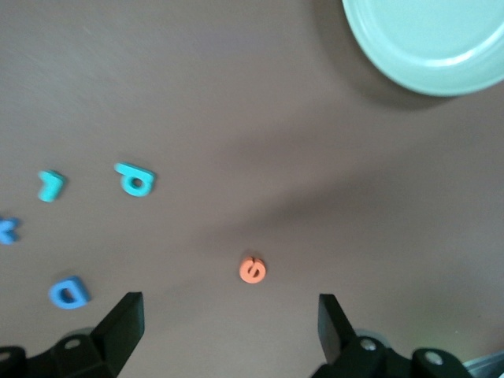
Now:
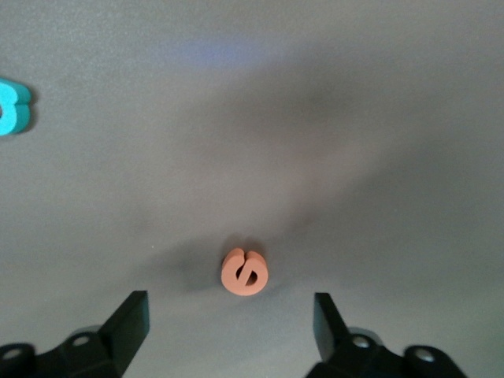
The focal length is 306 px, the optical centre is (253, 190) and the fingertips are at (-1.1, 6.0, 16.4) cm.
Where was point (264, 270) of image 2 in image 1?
[264, 269]
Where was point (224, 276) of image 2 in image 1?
[242, 271]
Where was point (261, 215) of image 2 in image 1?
[263, 239]
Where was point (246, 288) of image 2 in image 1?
[253, 279]
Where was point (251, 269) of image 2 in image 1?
[256, 268]
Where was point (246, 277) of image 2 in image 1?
[253, 272]
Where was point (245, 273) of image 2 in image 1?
[253, 270]
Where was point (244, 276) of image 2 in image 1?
[252, 272]
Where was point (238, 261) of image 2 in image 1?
[249, 263]
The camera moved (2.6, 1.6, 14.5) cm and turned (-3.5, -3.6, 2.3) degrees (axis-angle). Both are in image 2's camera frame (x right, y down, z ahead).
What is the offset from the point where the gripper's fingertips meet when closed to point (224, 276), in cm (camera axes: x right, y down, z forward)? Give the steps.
In image 1: (242, 271)
Lens distortion: small
With the camera's turn undone = (242, 271) rotated by (3.5, 3.6, -2.3) degrees = (264, 251)
Parallax in x = 264 - 224 = 40 px
Pixels from centre = 264 - 253 = 11 px
Depth = (focal length × move right - pixels from centre × move ahead) / parallax = (306 × 2.6 - 11 × 14.5) / 40 = (795.6 - 159.5) / 40 = 636.1 / 40 = 15.9 cm
Right of the camera = (x - centre x) × depth / focal length = (224 - 253) × 15.9 / 306 = -1.5 cm
Down from the camera = (y - centre y) × depth / focal length = (276 - 190) × 15.9 / 306 = 4.5 cm
From the fingertips = (right, down, depth) - fingertips = (-1.5, 4.5, 15.9) - (-1.1, 6.0, 16.4) = (-0.4, -1.5, -0.5) cm
Between the fingers? maybe
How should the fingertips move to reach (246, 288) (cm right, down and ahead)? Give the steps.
In image 1: (253, 279)
Lens distortion: small
With the camera's turn undone = (253, 279) rotated by (3.5, 3.6, -2.3) degrees = (275, 259)
Parallax in x = 275 - 246 = 29 px
Pixels from centre = 275 - 253 = 22 px
Depth = (focal length × move right - pixels from centre × move ahead) / parallax = (306 × 2.6 - 22 × 14.5) / 29 = (795.6 - 319) / 29 = 476.6 / 29 = 16.4 cm
Right of the camera = (x - centre x) × depth / focal length = (246 - 253) × 16.4 / 306 = -0.4 cm
Down from the camera = (y - centre y) × depth / focal length = (288 - 190) × 16.4 / 306 = 5.3 cm
From the fingertips = (right, down, depth) - fingertips = (-0.4, 5.3, 16.4) - (-1.1, 6.0, 16.4) = (0.7, -0.7, 0.0) cm
Between the fingers? yes
